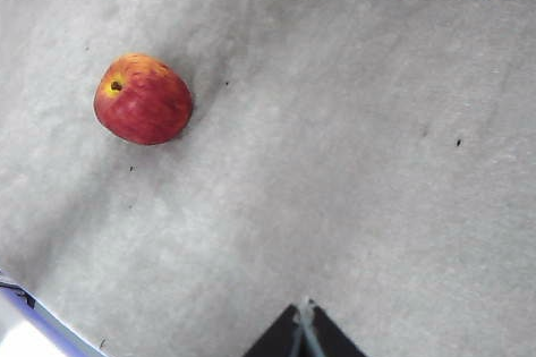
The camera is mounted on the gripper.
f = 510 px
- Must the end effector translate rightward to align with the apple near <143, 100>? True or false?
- False.
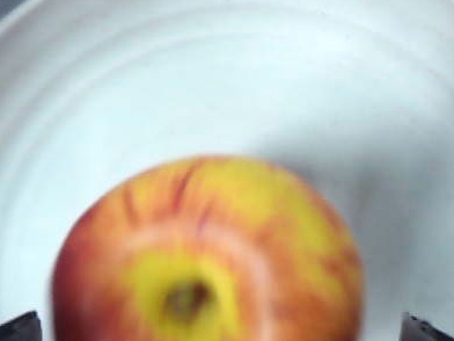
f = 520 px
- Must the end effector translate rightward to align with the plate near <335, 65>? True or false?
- True.
